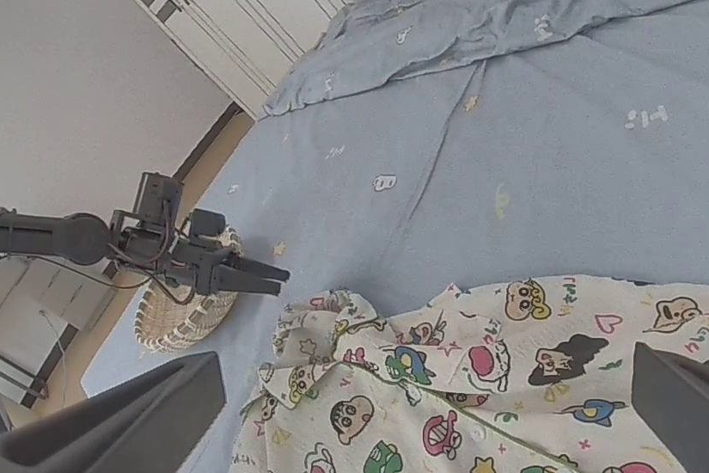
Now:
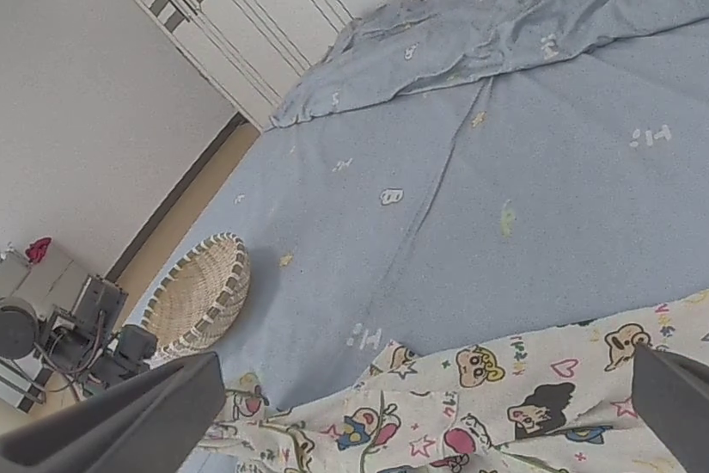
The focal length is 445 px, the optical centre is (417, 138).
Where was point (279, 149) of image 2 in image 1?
[273, 137]
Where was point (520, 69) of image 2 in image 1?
[513, 51]
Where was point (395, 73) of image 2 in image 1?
[388, 58]
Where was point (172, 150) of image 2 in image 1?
[168, 141]
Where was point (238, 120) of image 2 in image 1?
[233, 110]
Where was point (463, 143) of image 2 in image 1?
[456, 127]
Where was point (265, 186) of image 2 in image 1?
[259, 174]
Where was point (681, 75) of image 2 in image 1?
[678, 54]
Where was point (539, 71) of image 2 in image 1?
[532, 53]
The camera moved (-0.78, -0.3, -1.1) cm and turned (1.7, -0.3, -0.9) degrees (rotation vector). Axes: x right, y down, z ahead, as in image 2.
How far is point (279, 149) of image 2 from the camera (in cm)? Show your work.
Match in image 1: (273, 137)
Lens distortion: small
Without the rotation = (273, 137) rotated by (-1.7, 0.3, 0.9) degrees = (275, 148)
Disparity in x = 275 − 279 = -4 px, too small to triangulate
Depth by eye ≈ 124.0 cm
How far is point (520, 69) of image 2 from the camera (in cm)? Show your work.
Match in image 1: (513, 51)
Lens distortion: small
Without the rotation = (513, 51) rotated by (-1.7, 0.3, 0.9) degrees = (516, 66)
Disparity in x = 516 − 520 = -4 px, too small to triangulate
Depth by eye ≈ 77.3 cm
